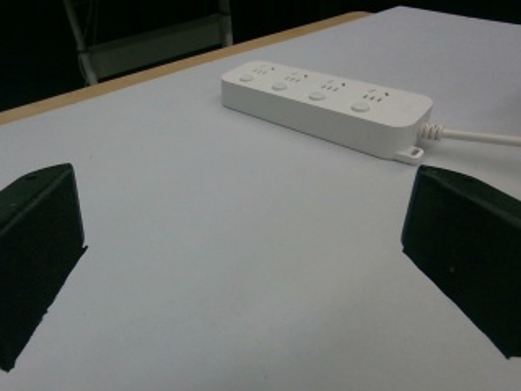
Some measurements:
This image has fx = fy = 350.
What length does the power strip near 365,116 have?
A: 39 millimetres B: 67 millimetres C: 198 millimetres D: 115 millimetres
C

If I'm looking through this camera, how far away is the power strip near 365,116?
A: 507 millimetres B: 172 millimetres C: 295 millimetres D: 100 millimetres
C

